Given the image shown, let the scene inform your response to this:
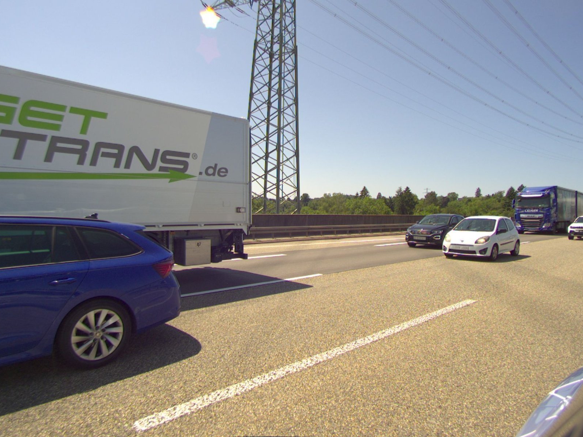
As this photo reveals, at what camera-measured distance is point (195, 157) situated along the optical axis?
24.9 feet

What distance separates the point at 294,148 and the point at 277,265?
147 ft

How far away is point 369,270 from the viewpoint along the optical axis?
9917 millimetres

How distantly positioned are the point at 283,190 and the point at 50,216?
4615cm

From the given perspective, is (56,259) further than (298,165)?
No

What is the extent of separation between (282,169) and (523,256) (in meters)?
44.1

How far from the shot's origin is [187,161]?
739 centimetres

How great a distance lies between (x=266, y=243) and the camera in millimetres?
18219

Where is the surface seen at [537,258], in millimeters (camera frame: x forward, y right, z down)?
(13062, 8506, 1309)

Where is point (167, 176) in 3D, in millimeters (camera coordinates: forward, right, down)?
(7087, -2487, -807)

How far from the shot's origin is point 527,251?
15338mm

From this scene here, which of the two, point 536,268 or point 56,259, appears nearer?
point 56,259

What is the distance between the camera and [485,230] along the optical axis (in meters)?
12.7

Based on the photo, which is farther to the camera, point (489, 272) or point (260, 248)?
point (260, 248)

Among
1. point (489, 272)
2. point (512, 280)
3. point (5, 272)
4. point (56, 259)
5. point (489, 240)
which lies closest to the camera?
point (5, 272)

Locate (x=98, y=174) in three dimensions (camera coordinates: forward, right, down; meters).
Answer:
(6.20, -3.41, -0.75)

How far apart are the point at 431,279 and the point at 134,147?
23.0ft

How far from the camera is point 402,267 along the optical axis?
34.7ft

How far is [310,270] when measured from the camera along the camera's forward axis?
387 inches

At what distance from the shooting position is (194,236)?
26.5 ft

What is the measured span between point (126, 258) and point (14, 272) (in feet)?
3.28

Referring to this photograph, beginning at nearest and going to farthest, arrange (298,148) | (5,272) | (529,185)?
(5,272)
(529,185)
(298,148)

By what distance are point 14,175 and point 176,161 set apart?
273 cm
